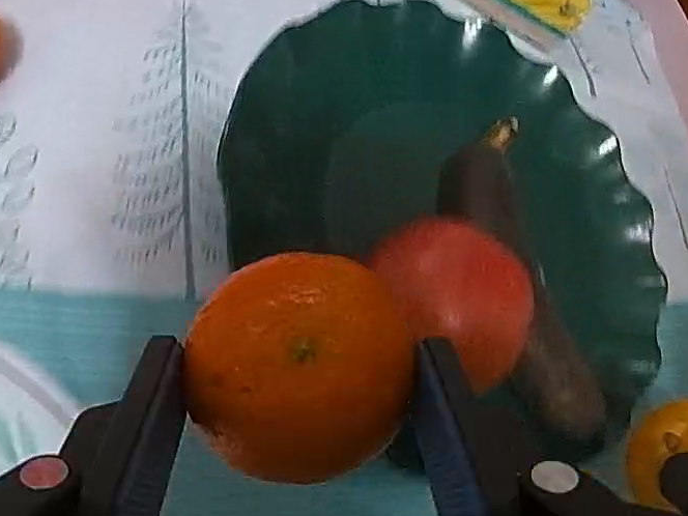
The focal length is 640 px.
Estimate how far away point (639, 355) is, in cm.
27.4
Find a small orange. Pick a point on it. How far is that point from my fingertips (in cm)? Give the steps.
Where the fingertips would meet: pixel (288, 360), depth: about 13.1 cm
Small orange: pixel (302, 349), depth: about 10.7 cm
Ahead = object depth - fingertip depth = 10.7 - 13.1 = -2.4 cm
Right of the fingertips: about 0.2 cm
Down from the fingertips: about -0.8 cm
Straight-line distance = sqrt(ahead^2 + right^2 + down^2) = sqrt((-2.4)^2 + 0.2^2 + (-0.8)^2) = 2.5 cm
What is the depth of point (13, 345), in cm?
20.3
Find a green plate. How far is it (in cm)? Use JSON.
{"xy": [347, 115], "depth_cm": 29.4}
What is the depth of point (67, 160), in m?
0.240
